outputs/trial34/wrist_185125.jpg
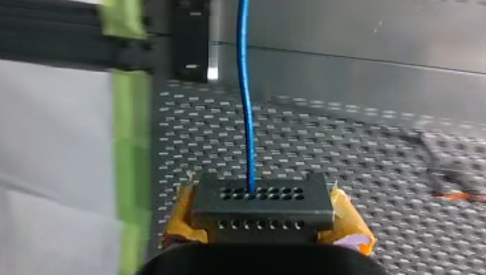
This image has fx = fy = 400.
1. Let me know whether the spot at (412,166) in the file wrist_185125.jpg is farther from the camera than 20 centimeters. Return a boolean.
true
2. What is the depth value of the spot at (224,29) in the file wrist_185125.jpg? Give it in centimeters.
around 46.7 centimeters
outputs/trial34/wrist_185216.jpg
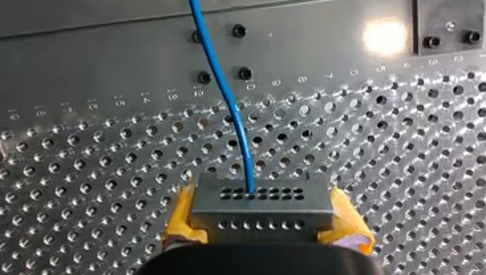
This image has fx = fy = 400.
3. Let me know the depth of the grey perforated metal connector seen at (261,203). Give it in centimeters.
around 12.7 centimeters
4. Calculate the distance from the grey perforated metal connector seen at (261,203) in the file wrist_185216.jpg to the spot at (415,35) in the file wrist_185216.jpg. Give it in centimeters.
around 23.1 centimeters
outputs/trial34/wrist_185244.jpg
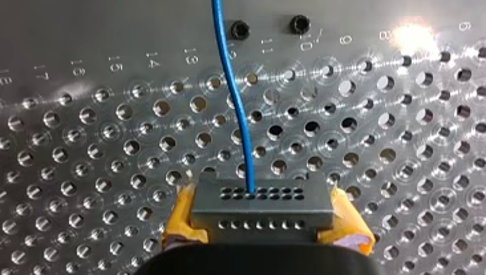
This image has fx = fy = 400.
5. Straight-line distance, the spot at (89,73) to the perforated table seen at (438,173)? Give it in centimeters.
around 19.7 centimeters
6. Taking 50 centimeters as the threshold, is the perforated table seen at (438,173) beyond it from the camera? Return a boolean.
false
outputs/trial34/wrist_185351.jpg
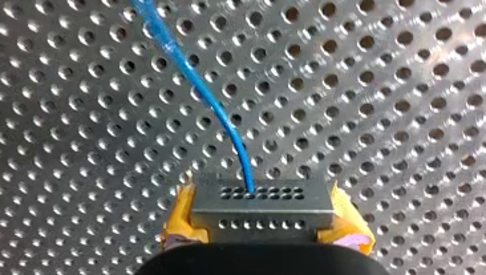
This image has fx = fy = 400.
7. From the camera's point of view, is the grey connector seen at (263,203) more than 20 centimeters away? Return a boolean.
false
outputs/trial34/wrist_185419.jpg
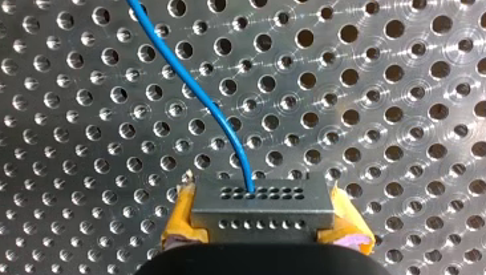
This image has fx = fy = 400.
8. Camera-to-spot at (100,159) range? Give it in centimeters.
around 23.2 centimeters
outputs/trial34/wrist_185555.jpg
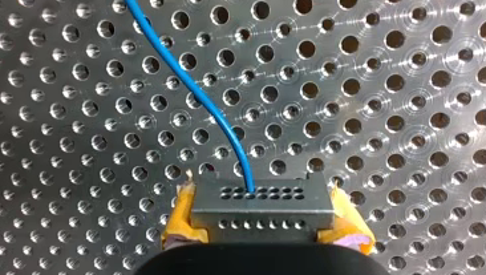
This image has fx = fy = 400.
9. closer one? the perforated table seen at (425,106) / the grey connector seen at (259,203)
the grey connector
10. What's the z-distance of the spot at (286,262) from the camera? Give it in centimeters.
around 8.4 centimeters
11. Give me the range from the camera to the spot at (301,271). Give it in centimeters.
around 8.2 centimeters
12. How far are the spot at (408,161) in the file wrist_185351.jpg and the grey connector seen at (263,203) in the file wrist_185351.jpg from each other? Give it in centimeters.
around 15.7 centimeters
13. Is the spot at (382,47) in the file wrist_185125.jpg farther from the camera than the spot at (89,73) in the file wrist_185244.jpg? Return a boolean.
true
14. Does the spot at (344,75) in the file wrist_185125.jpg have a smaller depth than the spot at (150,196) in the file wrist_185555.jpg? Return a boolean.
false
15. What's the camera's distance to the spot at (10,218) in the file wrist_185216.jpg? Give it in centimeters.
around 33.0 centimeters
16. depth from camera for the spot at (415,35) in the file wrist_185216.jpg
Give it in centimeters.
around 29.7 centimeters
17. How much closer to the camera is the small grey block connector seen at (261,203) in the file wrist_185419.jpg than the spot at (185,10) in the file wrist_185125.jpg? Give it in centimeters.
34.5 centimeters
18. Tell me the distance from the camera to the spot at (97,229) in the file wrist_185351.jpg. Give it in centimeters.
around 30.6 centimeters
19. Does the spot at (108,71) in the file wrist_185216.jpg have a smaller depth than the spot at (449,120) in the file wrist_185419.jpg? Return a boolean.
false
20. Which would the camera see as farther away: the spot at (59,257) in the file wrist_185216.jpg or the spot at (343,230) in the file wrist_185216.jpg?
the spot at (59,257) in the file wrist_185216.jpg
